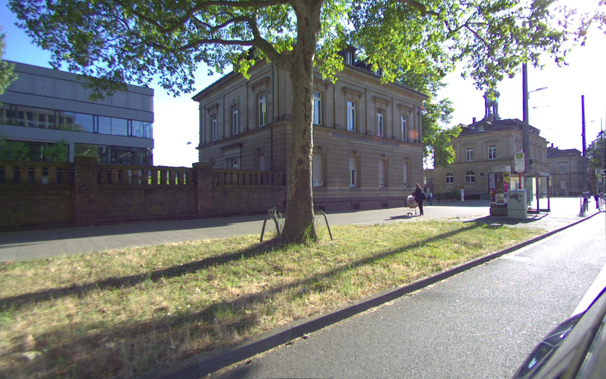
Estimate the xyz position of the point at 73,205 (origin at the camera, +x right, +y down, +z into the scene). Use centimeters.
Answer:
(-846, 69, 1173)

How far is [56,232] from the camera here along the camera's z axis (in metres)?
10.2

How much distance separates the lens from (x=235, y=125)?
79.1 feet

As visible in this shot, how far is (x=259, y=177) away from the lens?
56.7 ft

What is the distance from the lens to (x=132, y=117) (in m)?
44.0

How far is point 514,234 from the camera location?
9945 millimetres

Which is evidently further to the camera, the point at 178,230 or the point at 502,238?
the point at 178,230

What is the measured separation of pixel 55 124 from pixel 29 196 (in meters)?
35.4

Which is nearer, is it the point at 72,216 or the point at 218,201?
the point at 72,216

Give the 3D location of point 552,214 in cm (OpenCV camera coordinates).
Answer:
(1414, 156, 1749)

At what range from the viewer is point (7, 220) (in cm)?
1059

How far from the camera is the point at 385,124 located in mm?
25026

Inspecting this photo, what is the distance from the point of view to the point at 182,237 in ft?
29.6

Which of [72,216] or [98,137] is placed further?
[98,137]

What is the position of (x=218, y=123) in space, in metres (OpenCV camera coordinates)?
(-6.50, -4.85, 25.36)

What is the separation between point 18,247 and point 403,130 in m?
25.7

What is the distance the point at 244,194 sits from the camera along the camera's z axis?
54.2 ft

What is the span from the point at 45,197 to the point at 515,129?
55.6 m

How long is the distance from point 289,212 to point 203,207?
835 cm

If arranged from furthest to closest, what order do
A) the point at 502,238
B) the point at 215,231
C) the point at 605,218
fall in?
the point at 605,218
the point at 215,231
the point at 502,238

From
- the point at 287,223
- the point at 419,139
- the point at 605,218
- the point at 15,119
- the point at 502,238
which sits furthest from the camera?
the point at 15,119

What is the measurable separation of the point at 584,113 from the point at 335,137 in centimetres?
4071

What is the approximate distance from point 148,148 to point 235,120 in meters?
23.8
